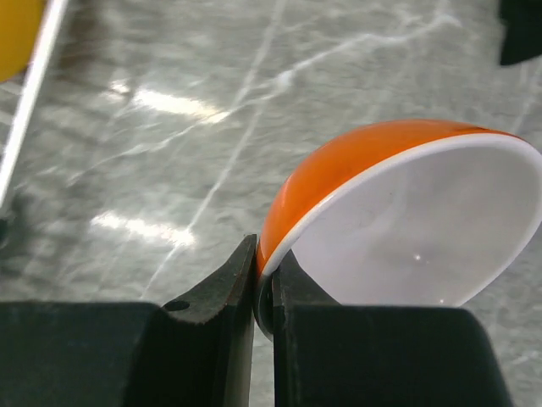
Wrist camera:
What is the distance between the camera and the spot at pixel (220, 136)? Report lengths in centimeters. around 29.0 centimeters
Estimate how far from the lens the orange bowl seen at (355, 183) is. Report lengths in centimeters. around 9.1 centimeters
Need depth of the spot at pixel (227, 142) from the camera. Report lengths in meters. around 0.291 meters
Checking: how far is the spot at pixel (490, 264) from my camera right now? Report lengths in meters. around 0.149 meters
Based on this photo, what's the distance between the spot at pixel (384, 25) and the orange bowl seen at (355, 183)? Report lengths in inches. around 9.4 inches
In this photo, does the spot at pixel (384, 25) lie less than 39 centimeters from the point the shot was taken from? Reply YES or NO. YES
